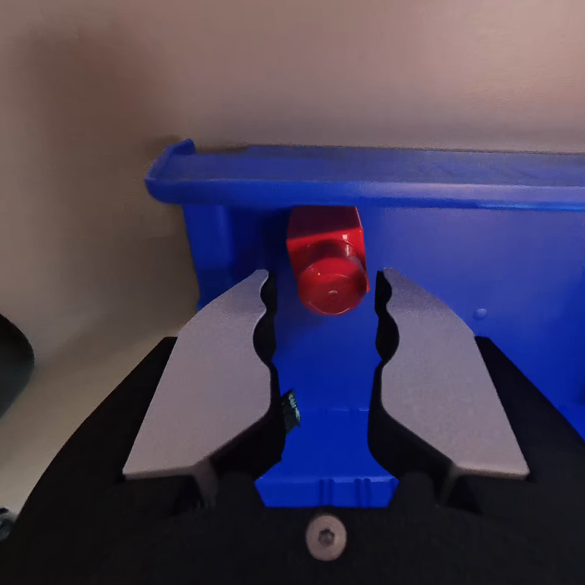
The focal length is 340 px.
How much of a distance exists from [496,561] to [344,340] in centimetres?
17.3

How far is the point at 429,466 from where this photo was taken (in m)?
0.062

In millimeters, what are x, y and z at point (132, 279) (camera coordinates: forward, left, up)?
(201, 87, 7)

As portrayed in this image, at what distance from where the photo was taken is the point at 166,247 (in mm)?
189

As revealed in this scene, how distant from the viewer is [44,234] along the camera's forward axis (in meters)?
0.188

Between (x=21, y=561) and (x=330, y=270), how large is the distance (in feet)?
0.316

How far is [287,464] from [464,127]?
21.9 centimetres

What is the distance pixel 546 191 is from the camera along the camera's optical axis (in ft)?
0.204

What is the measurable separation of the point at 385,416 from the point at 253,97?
0.137 meters

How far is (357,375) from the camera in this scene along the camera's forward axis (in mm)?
235

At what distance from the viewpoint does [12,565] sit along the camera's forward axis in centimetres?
5.4

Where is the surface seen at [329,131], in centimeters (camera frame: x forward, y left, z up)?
(15.2, -1.7, 7.1)

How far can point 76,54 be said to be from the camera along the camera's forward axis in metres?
0.143

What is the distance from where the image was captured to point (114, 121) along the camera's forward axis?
15.6 centimetres

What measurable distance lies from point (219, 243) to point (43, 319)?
0.503ft

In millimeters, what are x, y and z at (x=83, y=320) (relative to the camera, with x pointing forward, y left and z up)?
(219, 122, -16)

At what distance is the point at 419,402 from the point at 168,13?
0.520 feet

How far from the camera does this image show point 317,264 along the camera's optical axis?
4.78 inches
